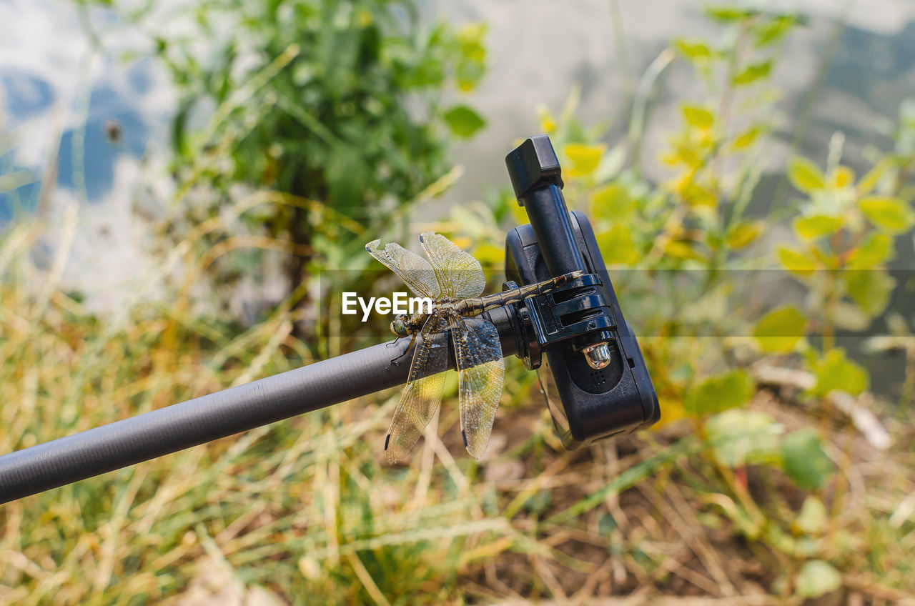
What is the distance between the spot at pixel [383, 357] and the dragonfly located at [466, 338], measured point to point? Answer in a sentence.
As the crow flies, the spot at pixel [383, 357] to the dragonfly located at [466, 338] is 2.6 centimeters.
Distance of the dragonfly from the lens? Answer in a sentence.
The camera is separated from the dragonfly by 14.9 centimeters.
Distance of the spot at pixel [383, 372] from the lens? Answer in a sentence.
The estimated depth of the spot at pixel [383, 372] from the camera is 13.1 centimeters.
